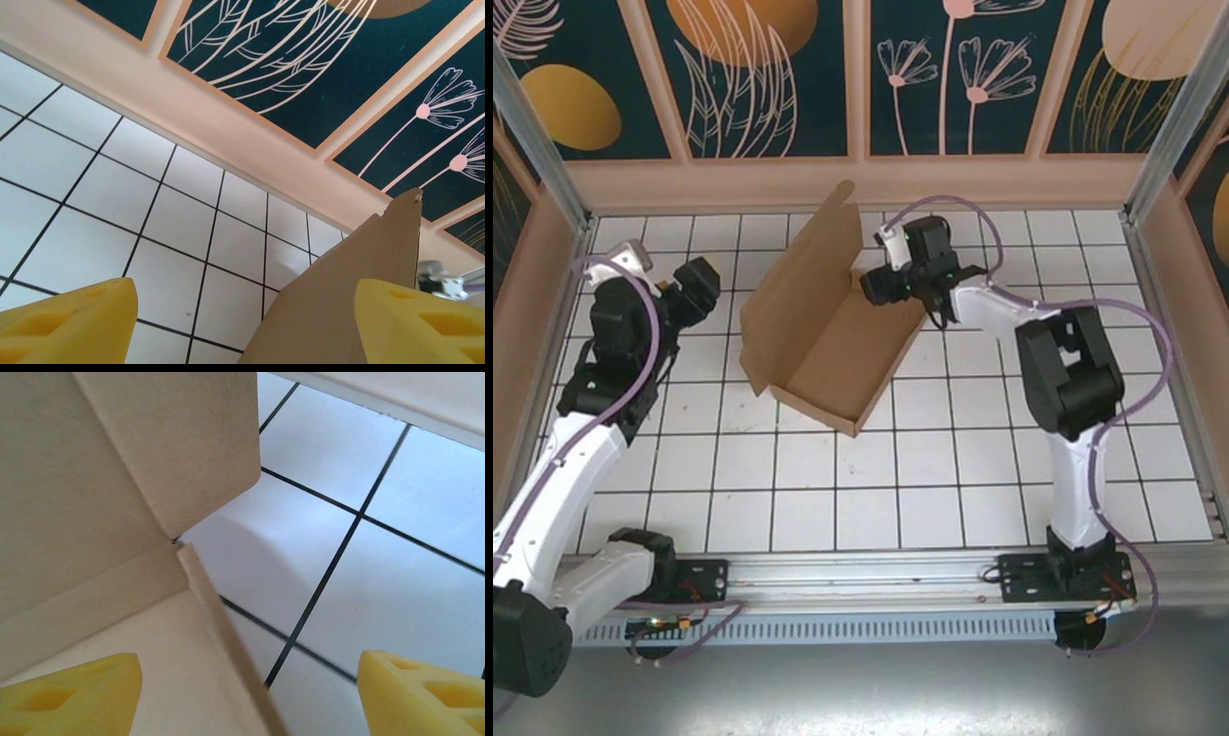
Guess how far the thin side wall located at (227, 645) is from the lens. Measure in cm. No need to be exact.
About 18 centimetres
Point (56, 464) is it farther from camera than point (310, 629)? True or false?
False
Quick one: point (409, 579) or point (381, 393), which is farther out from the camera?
Point (381, 393)
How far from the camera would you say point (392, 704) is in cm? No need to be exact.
About 7 centimetres
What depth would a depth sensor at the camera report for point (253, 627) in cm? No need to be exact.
About 18 centimetres
